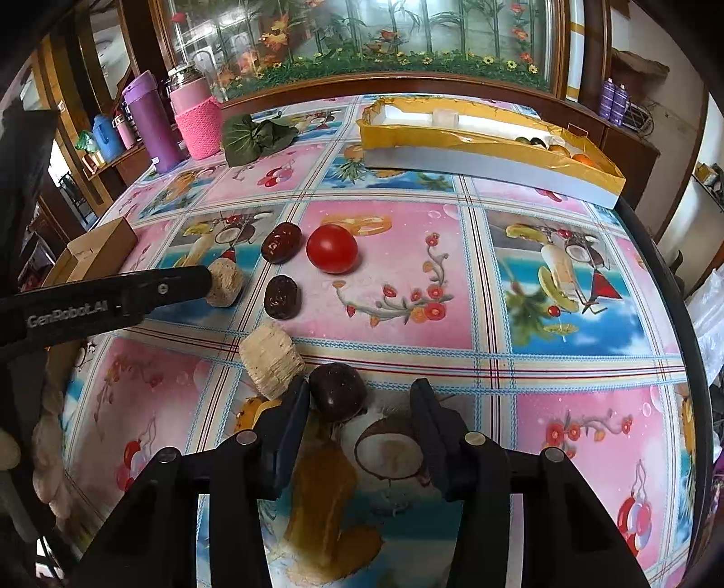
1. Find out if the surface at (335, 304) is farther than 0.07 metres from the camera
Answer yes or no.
Yes
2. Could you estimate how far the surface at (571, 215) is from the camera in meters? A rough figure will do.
0.19 metres
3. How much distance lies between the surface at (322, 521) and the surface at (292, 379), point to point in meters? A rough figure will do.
0.07 metres
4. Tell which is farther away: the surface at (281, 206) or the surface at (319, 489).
The surface at (281, 206)
